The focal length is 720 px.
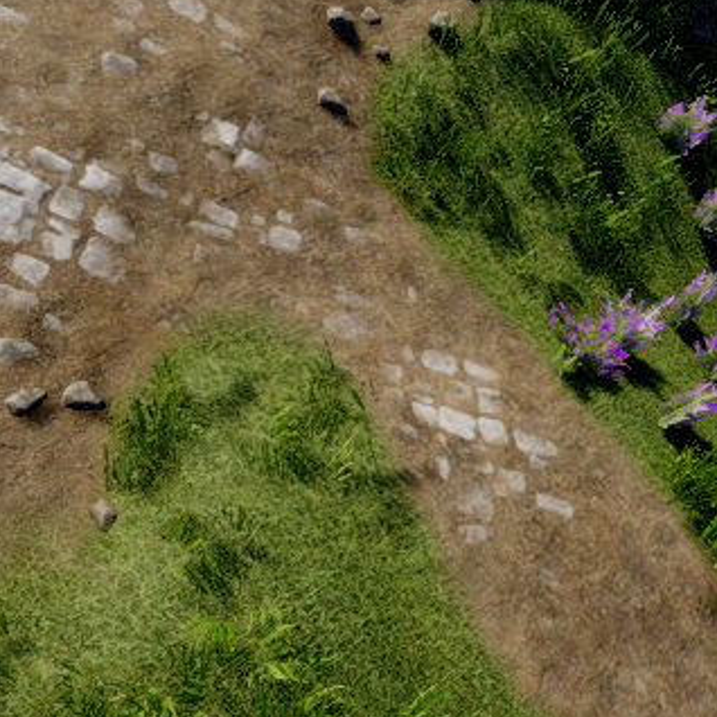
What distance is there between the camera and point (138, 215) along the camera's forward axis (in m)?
6.11

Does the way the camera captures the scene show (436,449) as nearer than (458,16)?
Yes

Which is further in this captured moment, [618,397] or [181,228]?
[618,397]

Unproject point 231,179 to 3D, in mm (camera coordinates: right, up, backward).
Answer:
(-1088, 1497, -6696)

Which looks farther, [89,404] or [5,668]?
[89,404]

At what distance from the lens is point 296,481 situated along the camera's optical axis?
508 centimetres

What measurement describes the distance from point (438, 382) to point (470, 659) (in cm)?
240

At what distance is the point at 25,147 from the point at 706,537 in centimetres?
636

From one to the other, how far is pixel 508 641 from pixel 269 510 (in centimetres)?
189

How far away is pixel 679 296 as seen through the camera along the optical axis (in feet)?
26.8

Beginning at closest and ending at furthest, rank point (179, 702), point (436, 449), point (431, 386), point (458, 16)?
point (179, 702)
point (436, 449)
point (431, 386)
point (458, 16)

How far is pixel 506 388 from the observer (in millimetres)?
6374

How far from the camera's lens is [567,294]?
7603mm

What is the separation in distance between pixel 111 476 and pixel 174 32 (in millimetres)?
4129

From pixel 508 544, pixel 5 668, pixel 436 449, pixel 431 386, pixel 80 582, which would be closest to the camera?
pixel 5 668

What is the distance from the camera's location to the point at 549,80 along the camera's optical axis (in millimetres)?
8452

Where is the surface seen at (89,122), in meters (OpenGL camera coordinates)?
(-2.13, 1.81, -6.28)

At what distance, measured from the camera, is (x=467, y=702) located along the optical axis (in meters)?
4.51

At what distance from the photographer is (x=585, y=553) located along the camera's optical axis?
5433 millimetres

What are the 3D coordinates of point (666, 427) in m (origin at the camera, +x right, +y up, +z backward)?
(2.86, -0.66, -6.54)

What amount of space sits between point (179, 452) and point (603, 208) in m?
5.51

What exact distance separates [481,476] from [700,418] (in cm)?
241

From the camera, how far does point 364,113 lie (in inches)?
305
